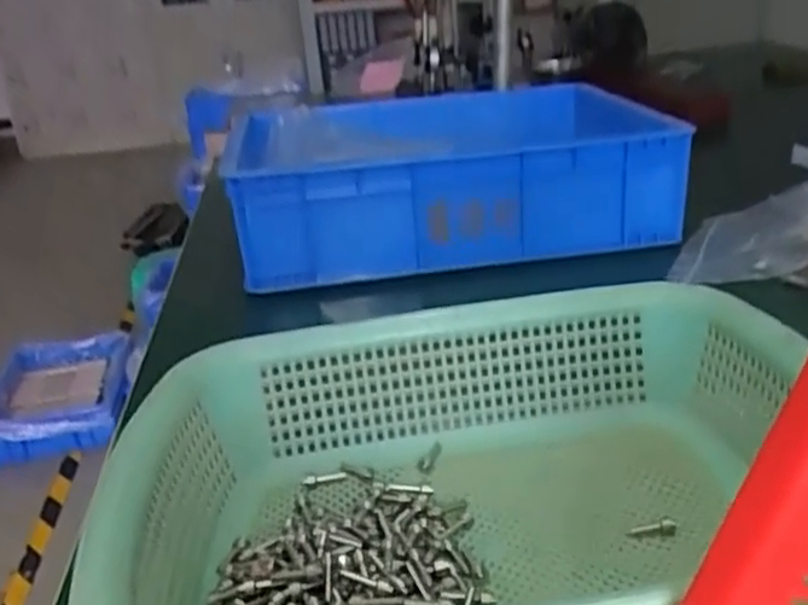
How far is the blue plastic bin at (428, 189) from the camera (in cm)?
78.6
